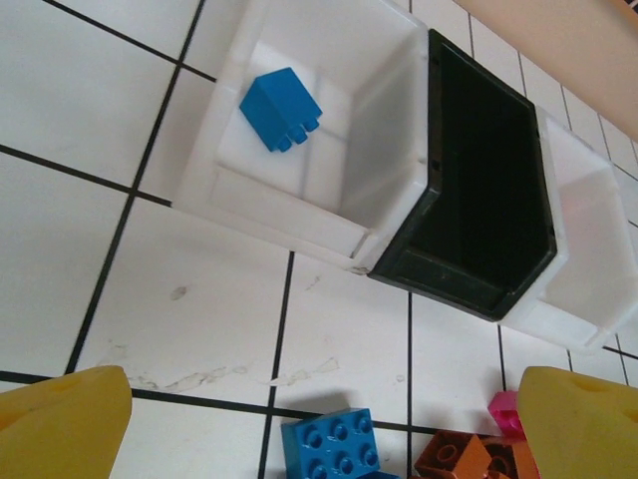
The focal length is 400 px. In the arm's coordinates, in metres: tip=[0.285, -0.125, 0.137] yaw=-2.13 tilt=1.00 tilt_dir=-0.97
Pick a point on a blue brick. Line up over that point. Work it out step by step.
Blue brick: pixel (329, 446)
Spot straight below the gripper: (183, 399)
Error right in the picture ≈ 0.073 m
Error up in the picture ≈ -0.022 m
Picture right, in the arm's axes = (cos(yaw), sin(yaw)) = (cos(-2.13), sin(-2.13)) = (-0.531, -0.848)
Picture up, in the arm's axes = (-sin(yaw), cos(yaw)) = (0.848, -0.531)
Move = error right · picture right + error up · picture up = 0.073 · (-0.531, -0.848) + (-0.022) · (0.848, -0.531) = (-0.057, -0.050) m
Goal = tip + move = (0.285, -0.125) + (-0.057, -0.050) = (0.228, -0.175) m
Length of the move = √((-0.057)² + (-0.050)²) = 0.076 m
Lined up before the move (within 0.02 m)? 0.076 ≥ 0.02, so no
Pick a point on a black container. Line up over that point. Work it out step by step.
Black container: pixel (475, 241)
Spot straight below the gripper: (183, 399)
Error right in the picture ≈ 0.219 m
Error up in the picture ≈ 0.127 m
Picture right, in the arm's axes = (cos(yaw), sin(yaw)) = (cos(-2.13), sin(-2.13)) = (-0.531, -0.848)
Picture up, in the arm's axes = (-sin(yaw), cos(yaw)) = (0.848, -0.531)
Move = error right · picture right + error up · picture up = 0.219 · (-0.531, -0.848) + 0.127 · (0.848, -0.531) = (-0.009, -0.253) m
Goal = tip + move = (0.285, -0.125) + (-0.009, -0.253) = (0.276, -0.378) m
Length of the move = √((-0.009)² + (-0.253)²) = 0.253 m
Lined up before the move (within 0.02 m)? 0.253 ≥ 0.02, so no
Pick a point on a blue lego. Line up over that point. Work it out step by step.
Blue lego: pixel (277, 105)
Spot straight below the gripper: (183, 399)
Error right in the picture ≈ 0.025 m
Error up in the picture ≈ 0.170 m
Picture right, in the arm's axes = (cos(yaw), sin(yaw)) = (cos(-2.13), sin(-2.13)) = (-0.531, -0.848)
Picture up, in the arm's axes = (-sin(yaw), cos(yaw)) = (0.848, -0.531)
Move = error right · picture right + error up · picture up = 0.025 · (-0.531, -0.848) + 0.170 · (0.848, -0.531) = (0.131, -0.111) m
Goal = tip + move = (0.285, -0.125) + (0.131, -0.111) = (0.416, -0.236) m
Length of the move = √(0.131² + (-0.111)²) = 0.172 m
Lined up before the move (within 0.02 m)? 0.172 ≥ 0.02, so no
